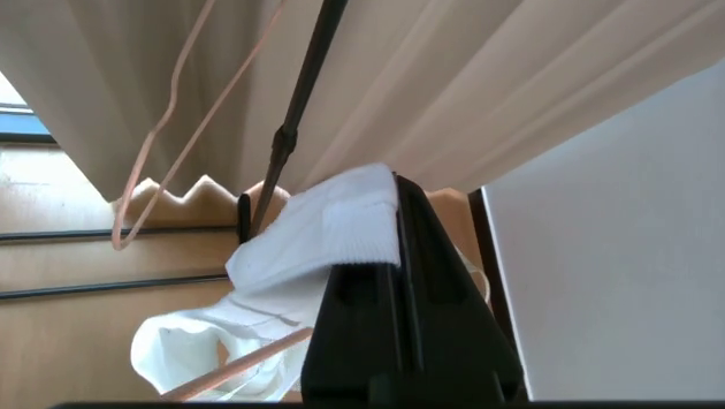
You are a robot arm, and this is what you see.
Question: I need the actual distance from point (498, 255) to point (117, 20), not the on-screen one. In centimetres, please.
Answer: Straight line: 143.3 cm.

Question: I need the actual distance from point (487, 135) to point (702, 47), not the on-screen one. In centimetres, please.
Answer: Straight line: 49.3 cm.

Question: I need the actual distance from point (379, 68) to point (130, 272), not the on-screen one. In centimetres, please.
Answer: Straight line: 94.0 cm.

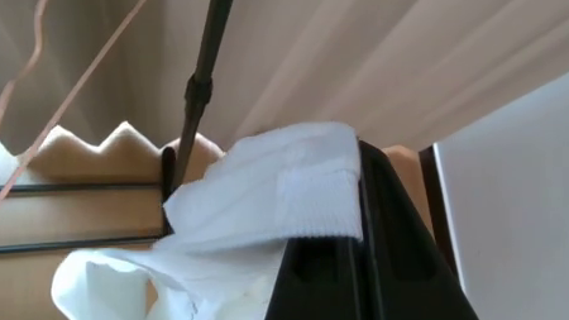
Question: I need the actual distance from point (565, 71) to point (60, 154), not the on-screen one. In centimetres, please.
Answer: Straight line: 140.9 cm.

Question: I need the actual distance from point (458, 85) to point (44, 235), not the on-screen one. In centimetres, please.
Answer: Straight line: 117.6 cm.

Question: I need the actual distance from point (512, 192) to point (316, 28), not the on-screen one. In centimetres, please.
Answer: Straight line: 86.7 cm.

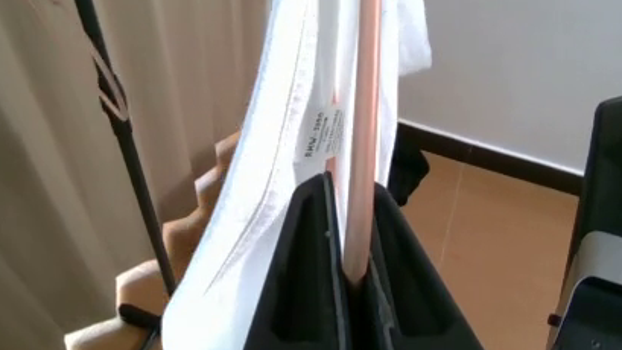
Question: I need the actual distance from point (528, 207) to point (534, 338), not the on-screen one. In centimetres, please.
Answer: Straight line: 48.6 cm.

Question: I need the actual distance from point (257, 2) to point (38, 190), not the on-screen one. In centimetres, please.
Answer: Straight line: 94.8 cm.

Question: I need the actual distance from point (584, 312) to point (619, 52), not the on-screen one. In centimetres, please.
Answer: Straight line: 125.5 cm.

